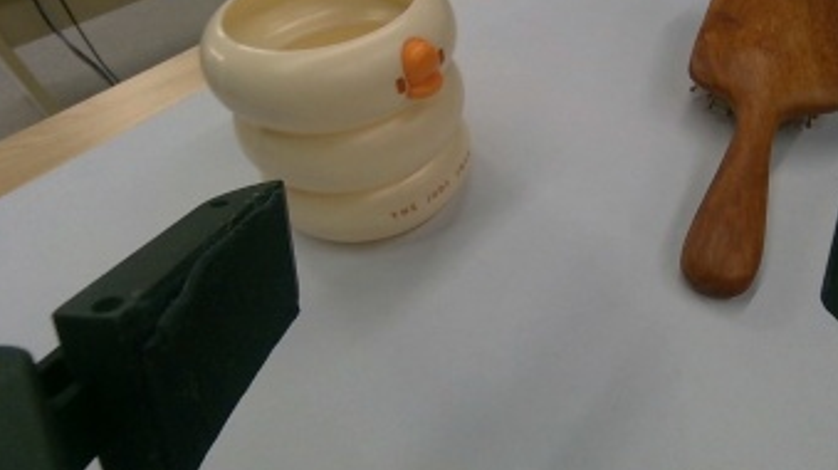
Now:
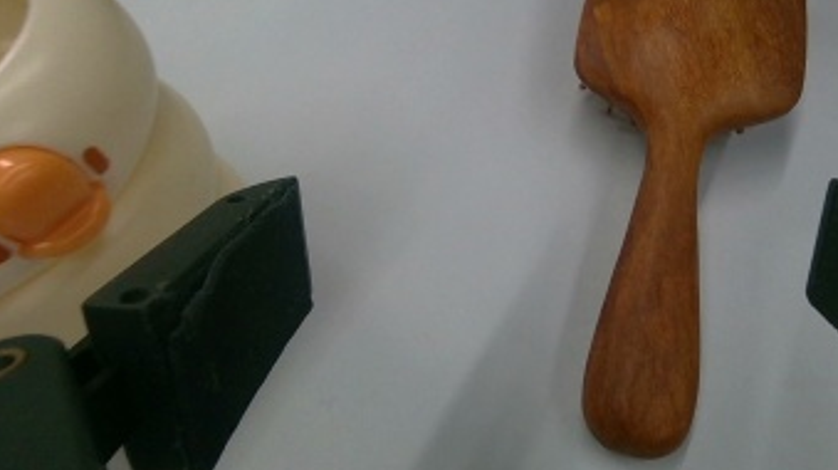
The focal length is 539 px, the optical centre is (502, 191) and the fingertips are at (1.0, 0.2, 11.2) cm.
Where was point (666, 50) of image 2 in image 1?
[755, 60]
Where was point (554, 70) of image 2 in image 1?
[671, 81]
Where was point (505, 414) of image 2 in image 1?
[626, 267]
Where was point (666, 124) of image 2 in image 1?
[751, 104]
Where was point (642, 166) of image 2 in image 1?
[731, 133]
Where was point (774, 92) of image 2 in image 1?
[834, 92]
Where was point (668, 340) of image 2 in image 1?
[742, 222]
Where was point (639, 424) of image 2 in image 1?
[719, 266]
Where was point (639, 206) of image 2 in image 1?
[728, 152]
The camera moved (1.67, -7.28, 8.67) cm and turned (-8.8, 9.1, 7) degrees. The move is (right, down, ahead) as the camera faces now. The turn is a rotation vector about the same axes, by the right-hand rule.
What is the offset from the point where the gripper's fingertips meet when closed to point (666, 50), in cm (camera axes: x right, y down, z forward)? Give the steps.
Match in image 1: (755, 60)
Lens distortion: small
With the camera's turn undone = (755, 60) rotated by (8.8, -9.1, -7) degrees = (645, -46)
Shift in y = -46 − 50 = -96 px
Pixels from centre = -46 − 191 = -237 px
Depth = (focal length × move down − pixels from centre × move ahead) ÷ shift = (539 × (-7.28) − (-237) × 8.67) ÷ (-96) = (-3923.92 − (-2054.79)) ÷ (-96) = -1869.13 ÷ (-96) = 19.5 cm
Right of the camera = (x − centre x) × depth ÷ focal length = (666 − 502) × 19.5 ÷ 539 = 5.9 cm
Down from the camera = (y − centre y) × depth ÷ focal length = (50 − 191) × 19.5 ÷ 539 = -5.1 cm
From the fingertips = (right, down, depth) − fingertips = (5.9, -5.1, 19.5) − (1.0, 0.2, 11.2) = (4.9, -5.3, 8.3) cm
Would the fingertips close on that exact spot? no
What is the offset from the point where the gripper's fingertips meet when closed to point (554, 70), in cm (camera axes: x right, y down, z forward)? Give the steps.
Match in image 1: (671, 81)
Lens distortion: small
With the camera's turn undone = (671, 81) rotated by (8.8, -9.1, -7) degrees = (567, -18)
Shift in y = -18 − 70 = -88 px
Pixels from centre = -18 − 191 = -209 px
Depth = (focal length × move down − pixels from centre × move ahead) ÷ shift = (539 × (-7.28) − (-209) × 8.67) ÷ (-88) = (-3923.92 − (-1812.03)) ÷ (-88) = -2111.89 ÷ (-88) = 24.0 cm
Right of the camera = (x − centre x) × depth ÷ focal length = (554 − 502) × 24.0 ÷ 539 = 2.3 cm
Down from the camera = (y − centre y) × depth ÷ focal length = (70 − 191) × 24.0 ÷ 539 = -5.4 cm
From the fingertips = (right, down, depth) − fingertips = (2.3, -5.4, 24.0) − (1.0, 0.2, 11.2) = (1.3, -5.6, 12.8) cm
Would the fingertips close on that exact spot? no
